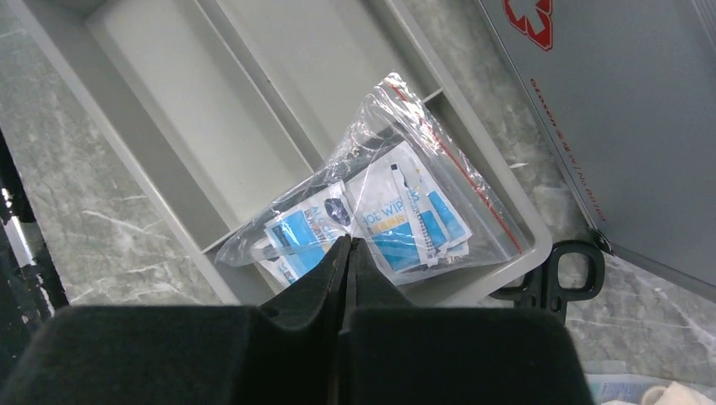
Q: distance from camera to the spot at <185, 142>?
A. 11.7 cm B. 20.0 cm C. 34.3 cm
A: B.
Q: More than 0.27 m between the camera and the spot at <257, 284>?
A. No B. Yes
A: A.
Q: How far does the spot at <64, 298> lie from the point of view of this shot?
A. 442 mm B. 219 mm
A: B.
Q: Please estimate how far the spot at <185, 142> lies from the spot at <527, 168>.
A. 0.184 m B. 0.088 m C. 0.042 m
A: A.
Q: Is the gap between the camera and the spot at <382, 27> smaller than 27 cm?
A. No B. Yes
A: B.
